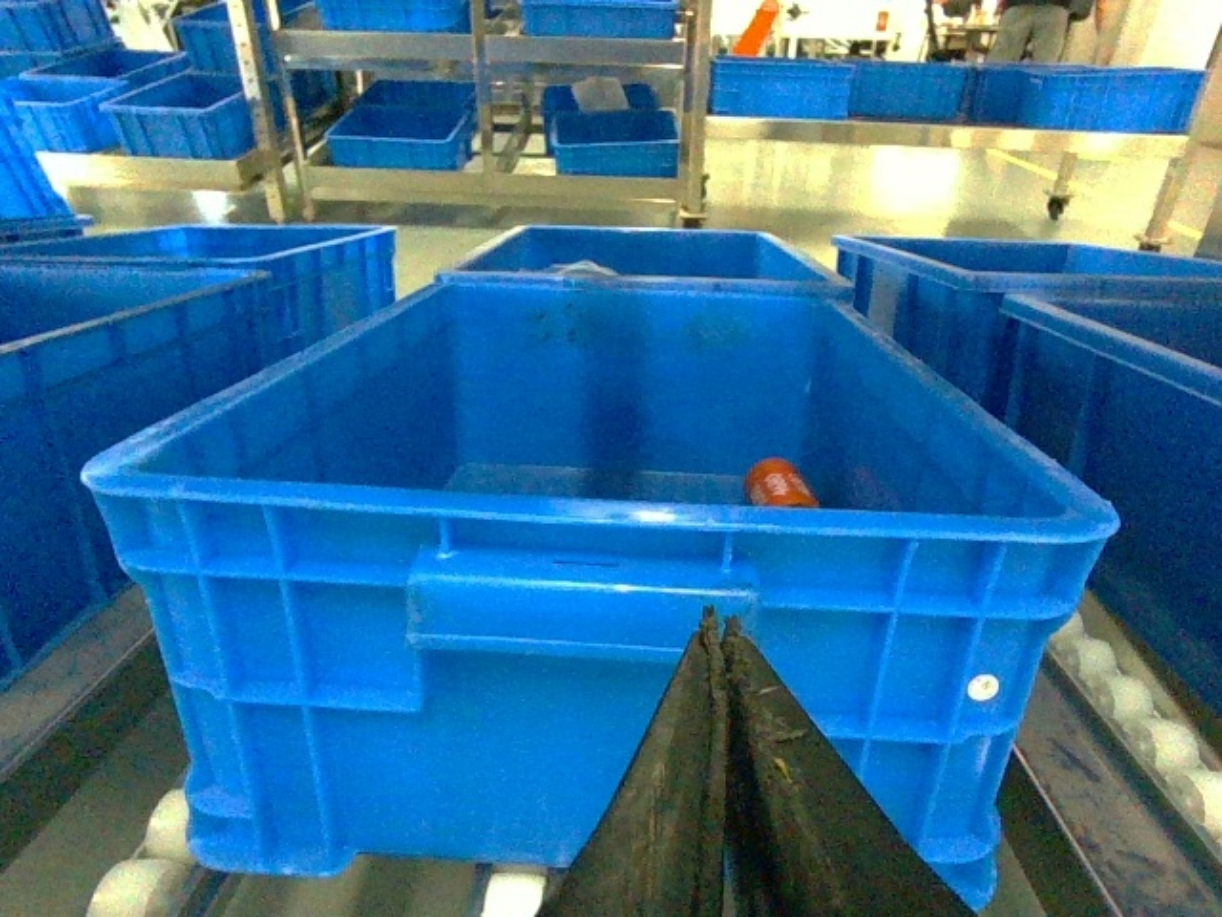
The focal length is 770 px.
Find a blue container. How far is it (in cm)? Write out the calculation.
Pixel: (468, 514)
Opposite edges: (134, 576), (1085, 573)
Size in the image = √((1085 − 134)² + (576 − 573)²) = 951 px
Real size ≈ 29.7 cm
Distance from the camera = focal length × real size ÷ size in the image = 770 × 29.7 ÷ 951 = 24.0 cm
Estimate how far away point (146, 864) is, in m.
0.298
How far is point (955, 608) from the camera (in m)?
0.233
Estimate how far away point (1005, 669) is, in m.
0.249
